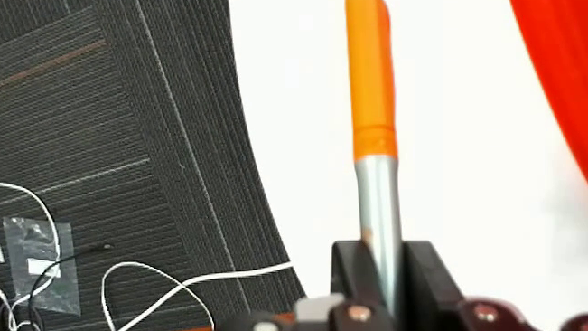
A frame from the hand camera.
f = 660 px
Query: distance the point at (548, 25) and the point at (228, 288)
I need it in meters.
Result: 0.998 meters.
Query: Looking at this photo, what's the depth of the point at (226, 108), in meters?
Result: 1.078 meters.
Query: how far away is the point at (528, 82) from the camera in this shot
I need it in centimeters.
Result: 25.0 centimeters.
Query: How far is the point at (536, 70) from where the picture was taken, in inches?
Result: 9.6 inches.
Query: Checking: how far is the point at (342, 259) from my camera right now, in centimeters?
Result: 15.7 centimeters.
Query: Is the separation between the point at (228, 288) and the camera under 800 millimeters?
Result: Nope.
